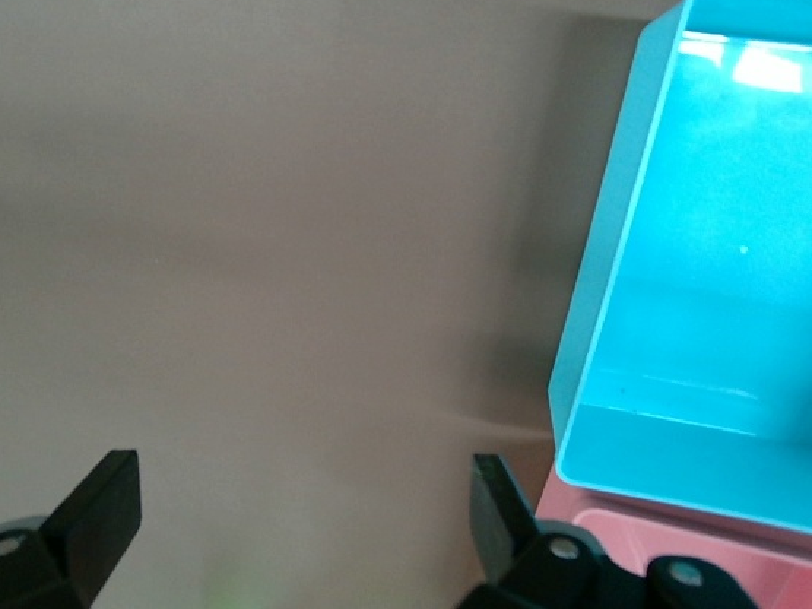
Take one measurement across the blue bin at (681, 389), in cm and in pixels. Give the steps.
Actual span ≈ 31.4 cm
Opposite edges: (680, 3), (680, 504)
Span in the image = 504 − 3 = 501 px
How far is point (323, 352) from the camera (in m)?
0.50
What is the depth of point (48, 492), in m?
0.60
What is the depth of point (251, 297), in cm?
49.2
